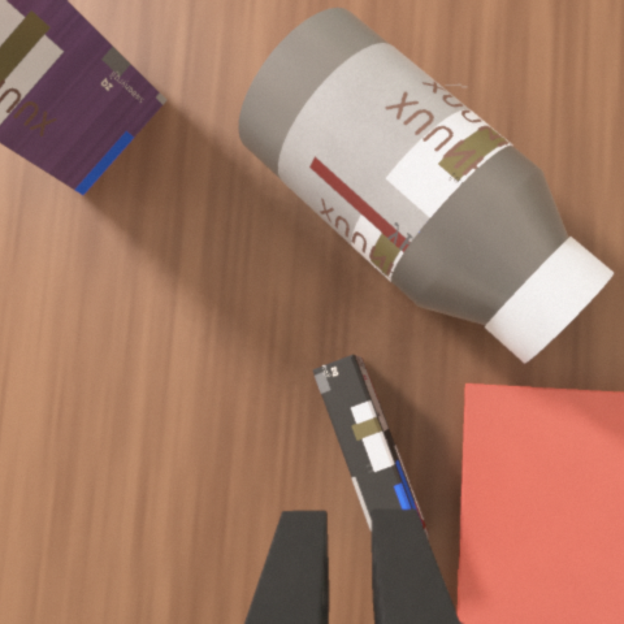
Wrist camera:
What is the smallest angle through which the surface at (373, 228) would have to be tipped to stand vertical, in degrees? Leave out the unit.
41

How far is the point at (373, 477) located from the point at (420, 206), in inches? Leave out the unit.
2.7

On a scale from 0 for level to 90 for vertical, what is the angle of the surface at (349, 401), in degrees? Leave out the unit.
0

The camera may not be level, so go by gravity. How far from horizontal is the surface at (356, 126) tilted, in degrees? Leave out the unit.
8

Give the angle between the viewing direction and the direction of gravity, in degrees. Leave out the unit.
13

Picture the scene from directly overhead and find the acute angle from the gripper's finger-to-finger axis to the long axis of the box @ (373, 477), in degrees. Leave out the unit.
71

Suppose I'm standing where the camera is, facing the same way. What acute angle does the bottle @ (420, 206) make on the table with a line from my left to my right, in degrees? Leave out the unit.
44

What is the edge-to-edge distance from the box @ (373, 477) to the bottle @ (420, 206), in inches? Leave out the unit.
0.8

